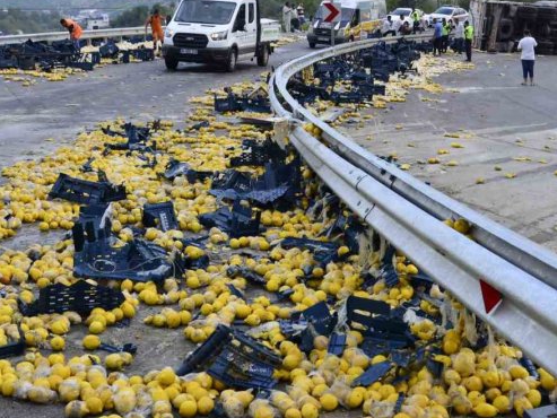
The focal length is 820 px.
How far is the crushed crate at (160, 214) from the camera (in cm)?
722.3
